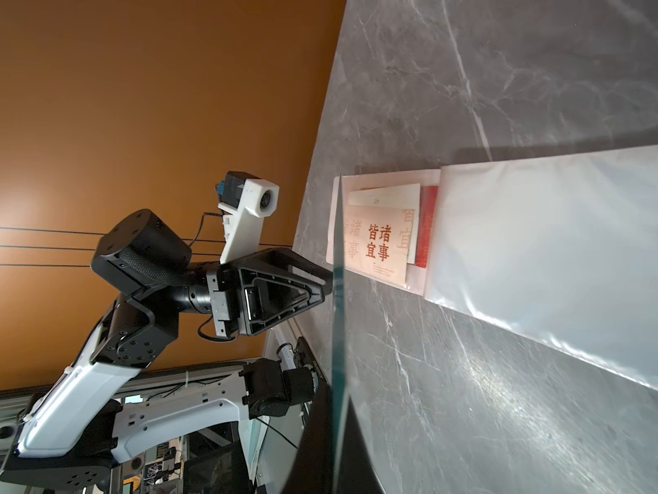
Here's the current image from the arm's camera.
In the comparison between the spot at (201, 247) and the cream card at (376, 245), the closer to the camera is the cream card at (376, 245).
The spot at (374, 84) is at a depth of 472 mm.
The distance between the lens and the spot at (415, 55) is 391 mm.
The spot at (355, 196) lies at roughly 441 mm from the camera.
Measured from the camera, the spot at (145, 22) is 487 mm away.
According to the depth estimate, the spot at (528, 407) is 247 mm from the camera.
